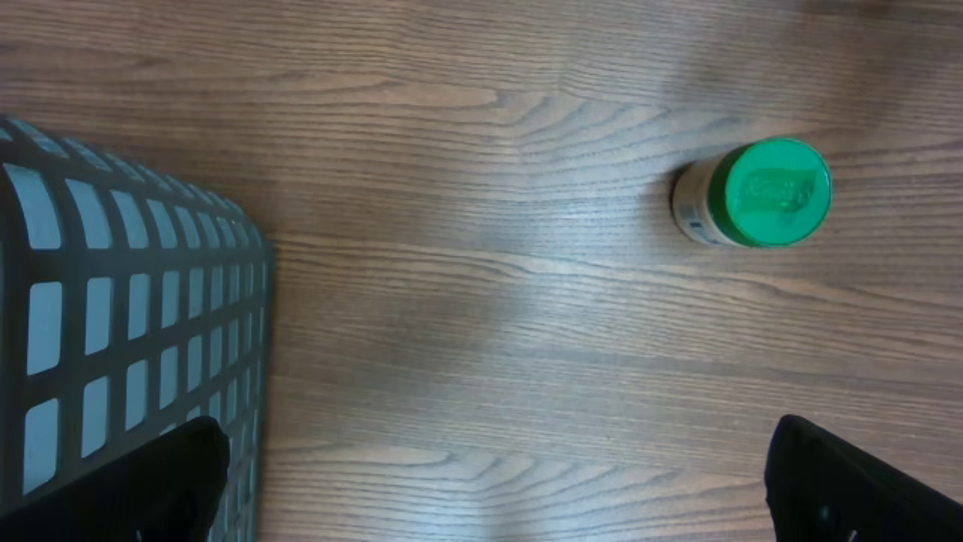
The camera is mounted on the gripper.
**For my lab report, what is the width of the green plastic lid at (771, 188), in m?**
That'd be about 0.070 m.

